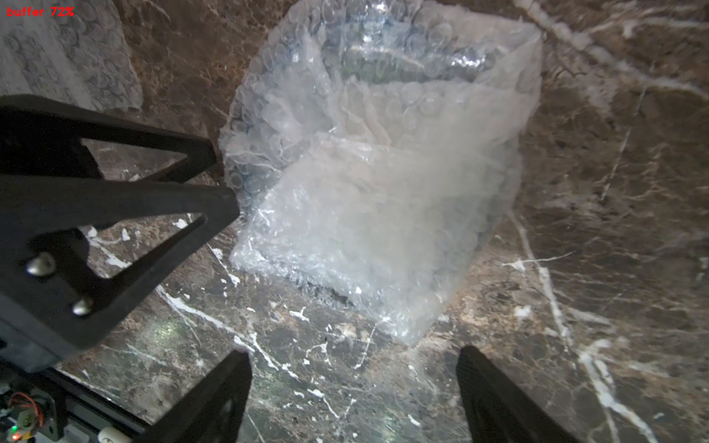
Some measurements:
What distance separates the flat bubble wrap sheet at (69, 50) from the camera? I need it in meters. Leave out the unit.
0.177

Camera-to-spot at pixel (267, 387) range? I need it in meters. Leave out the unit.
0.203

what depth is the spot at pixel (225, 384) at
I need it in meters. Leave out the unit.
0.078

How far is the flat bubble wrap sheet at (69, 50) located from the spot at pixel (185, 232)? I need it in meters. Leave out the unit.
0.184

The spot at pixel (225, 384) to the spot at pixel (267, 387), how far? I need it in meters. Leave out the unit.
0.151

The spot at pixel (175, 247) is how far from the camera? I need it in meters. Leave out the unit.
0.110

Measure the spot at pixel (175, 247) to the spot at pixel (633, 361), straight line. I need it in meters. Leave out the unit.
0.238

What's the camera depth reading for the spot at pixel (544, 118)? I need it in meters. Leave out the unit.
0.121

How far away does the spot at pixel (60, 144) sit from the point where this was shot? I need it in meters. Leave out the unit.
0.119

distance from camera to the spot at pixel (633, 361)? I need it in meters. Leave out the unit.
0.133

